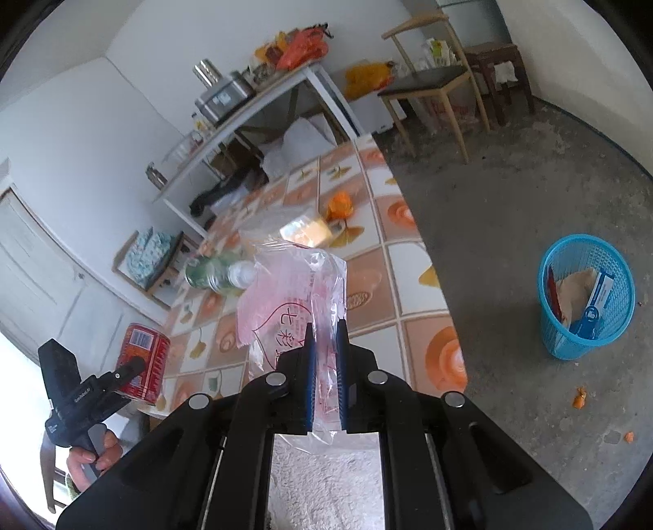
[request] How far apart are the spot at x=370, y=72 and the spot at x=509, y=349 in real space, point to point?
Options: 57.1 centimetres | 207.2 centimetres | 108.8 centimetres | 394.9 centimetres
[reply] 207.2 centimetres
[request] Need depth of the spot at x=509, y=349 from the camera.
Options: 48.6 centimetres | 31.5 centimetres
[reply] 48.6 centimetres
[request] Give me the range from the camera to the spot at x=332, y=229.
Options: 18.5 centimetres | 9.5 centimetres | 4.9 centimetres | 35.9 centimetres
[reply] 35.9 centimetres
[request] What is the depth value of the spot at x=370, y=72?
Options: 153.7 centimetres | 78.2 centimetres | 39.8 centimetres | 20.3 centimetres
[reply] 153.7 centimetres
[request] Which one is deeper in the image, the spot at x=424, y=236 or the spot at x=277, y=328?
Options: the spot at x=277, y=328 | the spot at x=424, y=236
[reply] the spot at x=424, y=236
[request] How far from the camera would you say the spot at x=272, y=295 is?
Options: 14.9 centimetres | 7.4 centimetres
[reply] 14.9 centimetres
